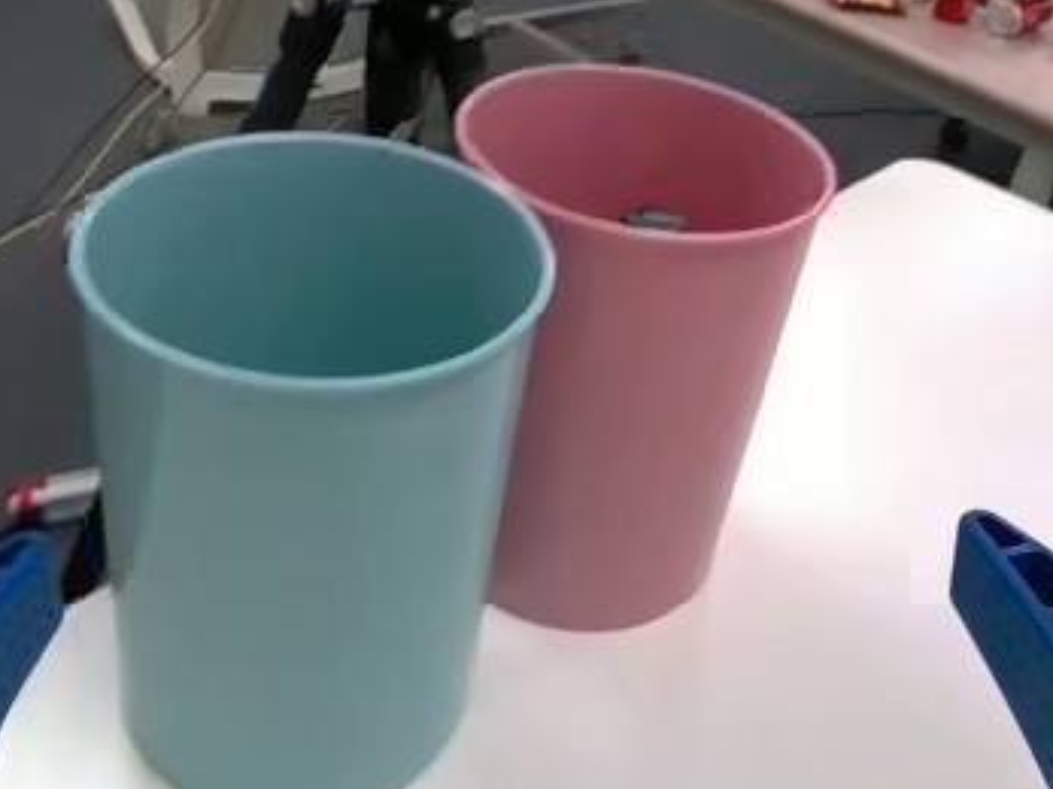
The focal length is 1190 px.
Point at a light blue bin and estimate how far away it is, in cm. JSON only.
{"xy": [308, 414], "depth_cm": 34.8}
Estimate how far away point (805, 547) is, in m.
0.628
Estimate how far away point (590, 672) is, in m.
0.541
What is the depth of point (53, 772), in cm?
46.8
